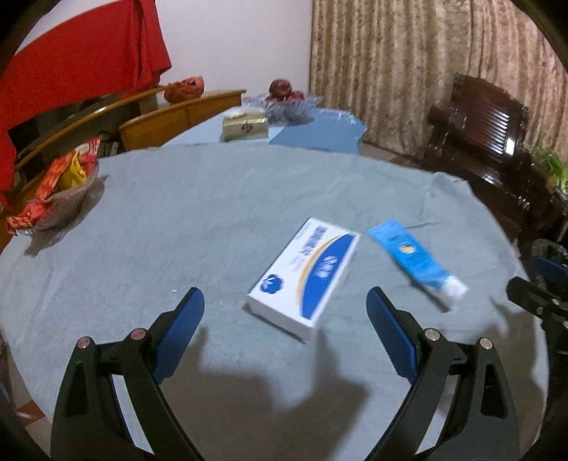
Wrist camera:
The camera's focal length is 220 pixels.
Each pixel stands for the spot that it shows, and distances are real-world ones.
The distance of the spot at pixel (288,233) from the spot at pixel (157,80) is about 125 cm.
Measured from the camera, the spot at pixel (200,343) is 16 cm away.
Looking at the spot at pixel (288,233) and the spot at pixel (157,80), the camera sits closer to the spot at pixel (288,233).
